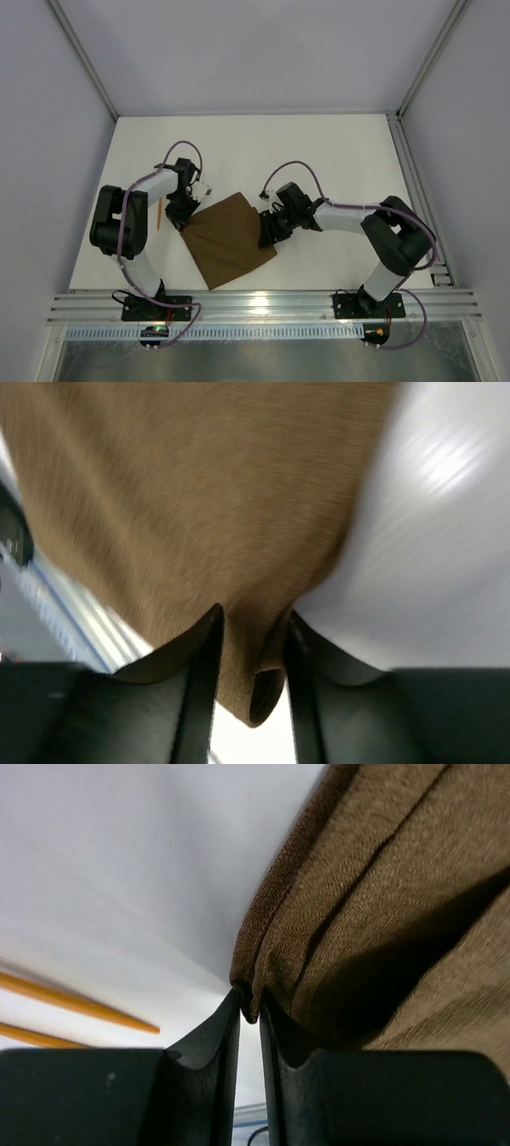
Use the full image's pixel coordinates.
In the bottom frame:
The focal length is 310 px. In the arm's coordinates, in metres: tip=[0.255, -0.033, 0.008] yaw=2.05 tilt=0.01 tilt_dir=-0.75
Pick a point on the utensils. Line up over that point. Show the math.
Utensils: pixel (80, 1003)
Where the gripper would land: (249, 995)
Error right in the image ≈ -0.081 m
Error up in the image ≈ -0.004 m
Image right, in the arm's axes = (cos(yaw), sin(yaw)) = (cos(2.05), sin(2.05)) = (-0.461, 0.887)
Image up, in the arm's axes = (-sin(yaw), cos(yaw)) = (-0.887, -0.461)
Move = error right · image right + error up · image up = -0.081 · (-0.461, 0.887) + (-0.004) · (-0.887, -0.461) = (0.041, -0.070) m
Goal = tip + move = (0.255, -0.033) + (0.041, -0.070) = (0.296, -0.103) m
Distance to move = √(0.041² + (-0.070)²) = 0.081 m
Lined up already (within 0.02 m)? 0.081 ≥ 0.02, so no
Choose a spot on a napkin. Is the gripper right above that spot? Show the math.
Napkin: pixel (382, 883)
Where the gripper would land: (249, 995)
Error right in the image ≈ 0.043 m
Error up in the image ≈ 0.066 m
Image right, in the arm's axes = (cos(yaw), sin(yaw)) = (cos(2.05), sin(2.05)) = (-0.461, 0.887)
Image up, in the arm's axes = (-sin(yaw), cos(yaw)) = (-0.887, -0.461)
Move = error right · image right + error up · image up = 0.043 · (-0.461, 0.887) + 0.066 · (-0.887, -0.461) = (-0.078, 0.008) m
Goal = tip + move = (0.255, -0.033) + (-0.078, 0.008) = (0.177, -0.025) m
Distance to move = √((-0.078)² + 0.008²) = 0.078 m
Lined up (within 0.02 m)? 0.078 ≥ 0.02, so no
